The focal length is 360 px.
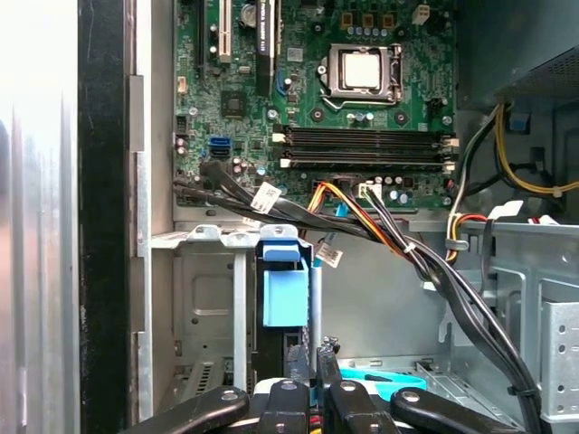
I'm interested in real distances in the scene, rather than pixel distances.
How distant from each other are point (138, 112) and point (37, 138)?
0.215m

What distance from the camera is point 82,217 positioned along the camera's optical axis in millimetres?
139

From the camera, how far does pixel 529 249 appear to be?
231 millimetres

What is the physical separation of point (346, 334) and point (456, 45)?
28.4cm

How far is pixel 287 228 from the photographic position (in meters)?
0.166

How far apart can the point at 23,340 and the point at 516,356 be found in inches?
14.74

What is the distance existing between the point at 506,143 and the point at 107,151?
0.344 m

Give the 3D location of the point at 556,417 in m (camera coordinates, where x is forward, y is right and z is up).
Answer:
(0.177, 0.133, -0.098)

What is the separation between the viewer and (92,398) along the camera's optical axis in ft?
0.464

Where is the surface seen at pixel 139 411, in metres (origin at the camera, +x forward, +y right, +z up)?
(0.150, -0.064, -0.081)

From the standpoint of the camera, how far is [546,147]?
34.1cm

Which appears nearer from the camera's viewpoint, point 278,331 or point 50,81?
point 278,331

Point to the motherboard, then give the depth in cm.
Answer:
(362, 108), 31.1 cm

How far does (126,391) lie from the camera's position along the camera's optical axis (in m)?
0.143

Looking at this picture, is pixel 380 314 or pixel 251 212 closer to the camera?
pixel 251 212

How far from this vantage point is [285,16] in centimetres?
30.3

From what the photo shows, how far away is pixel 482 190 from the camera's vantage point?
33.5 centimetres

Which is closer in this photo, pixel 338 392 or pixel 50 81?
pixel 338 392
